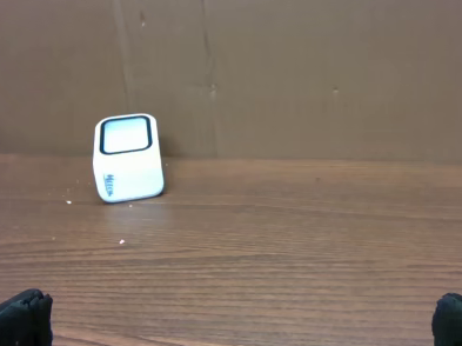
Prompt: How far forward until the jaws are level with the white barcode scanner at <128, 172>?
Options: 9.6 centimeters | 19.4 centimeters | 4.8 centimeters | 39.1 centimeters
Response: 39.1 centimeters

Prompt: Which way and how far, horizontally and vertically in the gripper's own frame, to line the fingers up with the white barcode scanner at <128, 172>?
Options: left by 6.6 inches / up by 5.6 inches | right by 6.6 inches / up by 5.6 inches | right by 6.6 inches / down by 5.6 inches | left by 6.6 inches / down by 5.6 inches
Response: left by 6.6 inches / down by 5.6 inches

